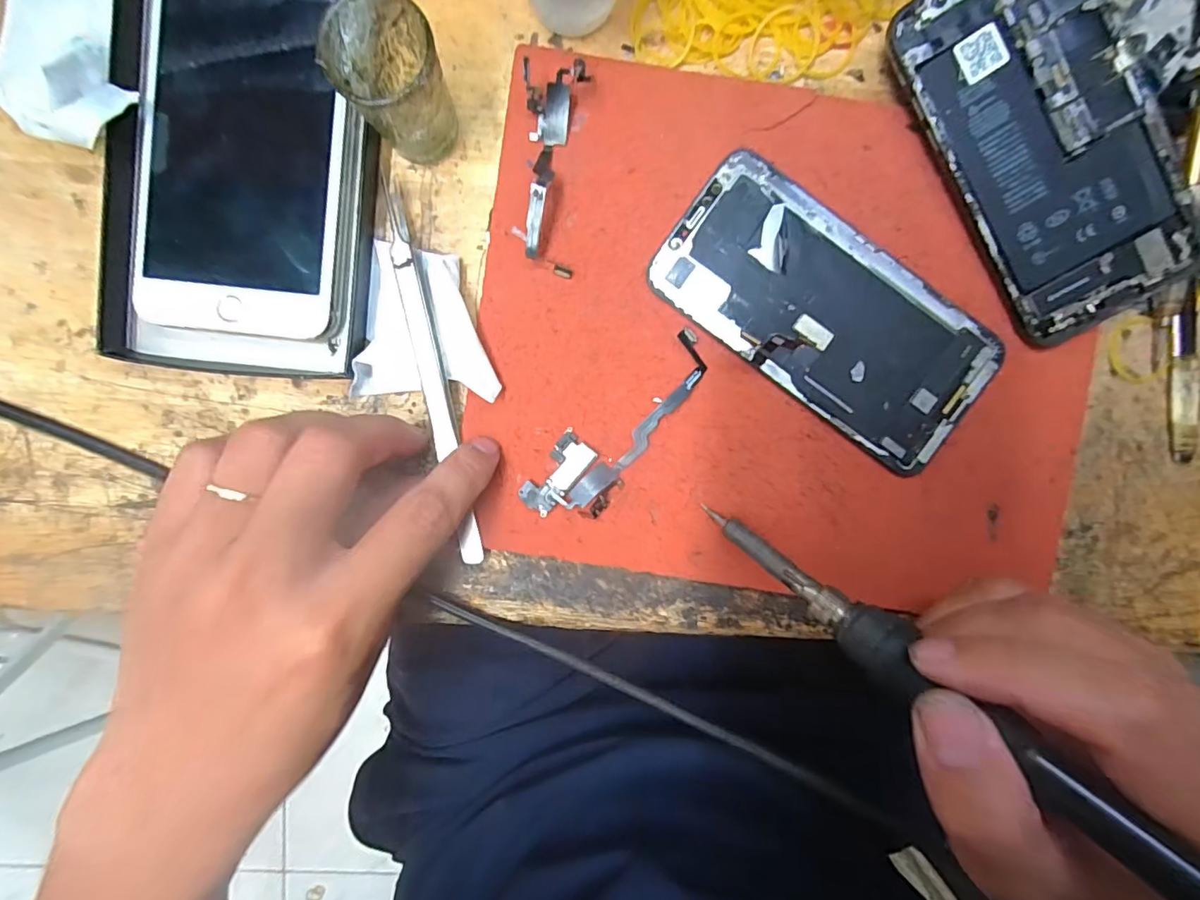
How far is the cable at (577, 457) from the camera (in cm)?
21.5
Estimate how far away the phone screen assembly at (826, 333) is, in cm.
21.2
